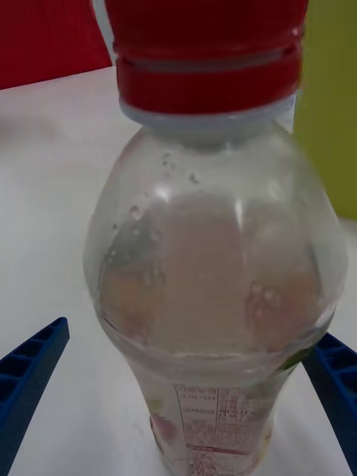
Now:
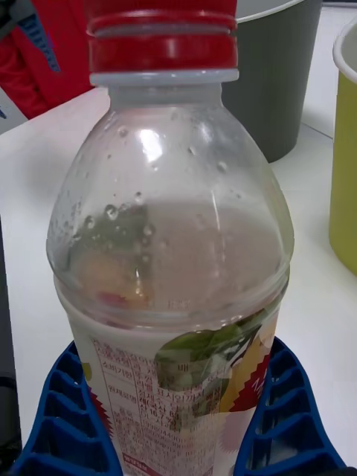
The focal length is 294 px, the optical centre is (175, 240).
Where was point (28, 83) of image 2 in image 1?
out of view
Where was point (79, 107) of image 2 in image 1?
[35, 89]
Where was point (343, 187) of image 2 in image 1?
[310, 87]
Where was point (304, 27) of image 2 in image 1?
out of view
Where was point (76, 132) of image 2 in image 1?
[26, 104]
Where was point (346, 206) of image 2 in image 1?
[311, 111]
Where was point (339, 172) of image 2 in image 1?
[305, 72]
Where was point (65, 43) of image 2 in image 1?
[27, 23]
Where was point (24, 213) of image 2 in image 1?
out of view
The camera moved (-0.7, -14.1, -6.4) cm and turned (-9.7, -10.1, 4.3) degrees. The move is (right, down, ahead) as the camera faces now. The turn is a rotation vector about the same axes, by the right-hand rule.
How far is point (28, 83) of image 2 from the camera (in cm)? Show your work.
Match in image 1: out of view, so can't triangulate
Estimated depth ≈ 86.2 cm
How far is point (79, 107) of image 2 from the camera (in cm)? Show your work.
Match in image 1: (35, 89)
Lens distortion: small
With the camera's turn undone = (35, 89) rotated by (9.7, 10.1, -4.3) degrees = (71, 44)
Parallax in y = 44 - 107 = -63 px
Pixels from centre = 44 - 240 = -196 px
Depth = (focal length × move down - pixels from centre × move ahead) / parallax = (294 × (-14.1) - (-196) × (-6.4)) / (-63) = (-4145.4 - 1254.4) / (-63) = -5399.8 / (-63) = 85.7 cm
